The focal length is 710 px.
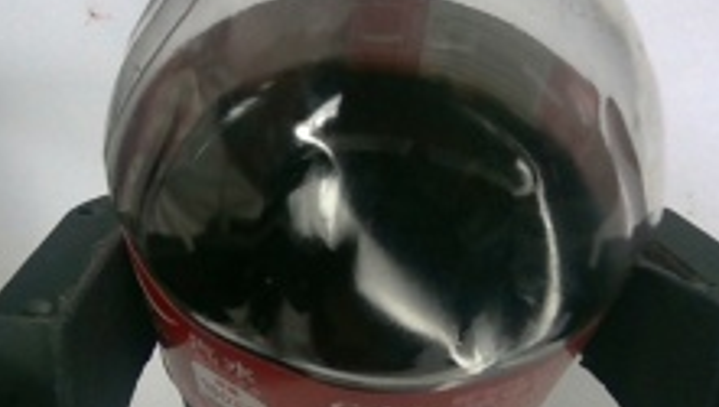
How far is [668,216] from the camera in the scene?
3.88 inches

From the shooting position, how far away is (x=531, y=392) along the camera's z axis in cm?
7.8

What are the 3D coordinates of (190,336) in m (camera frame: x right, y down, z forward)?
(-0.018, 0.014, 0.072)

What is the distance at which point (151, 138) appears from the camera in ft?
0.237

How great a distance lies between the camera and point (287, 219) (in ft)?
0.217

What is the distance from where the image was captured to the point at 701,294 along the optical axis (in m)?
0.080

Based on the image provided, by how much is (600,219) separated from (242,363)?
0.039 meters

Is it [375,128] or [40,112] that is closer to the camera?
[375,128]

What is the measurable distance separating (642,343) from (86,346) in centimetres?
6.5

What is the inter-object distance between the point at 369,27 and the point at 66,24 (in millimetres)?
243

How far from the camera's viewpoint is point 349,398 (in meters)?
0.068

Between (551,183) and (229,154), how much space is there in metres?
0.031

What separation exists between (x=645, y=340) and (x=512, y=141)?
36 mm

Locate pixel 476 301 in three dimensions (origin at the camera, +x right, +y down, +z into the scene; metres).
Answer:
(0.011, 0.009, 0.068)

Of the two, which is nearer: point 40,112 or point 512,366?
point 512,366

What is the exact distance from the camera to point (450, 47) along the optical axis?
0.220ft

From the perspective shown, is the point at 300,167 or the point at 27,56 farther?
the point at 27,56

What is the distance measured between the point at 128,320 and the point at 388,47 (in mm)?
48

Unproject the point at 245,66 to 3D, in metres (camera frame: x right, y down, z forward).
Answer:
(-0.011, -0.013, 0.068)

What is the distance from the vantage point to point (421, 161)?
66 mm

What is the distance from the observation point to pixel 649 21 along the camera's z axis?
0.885ft
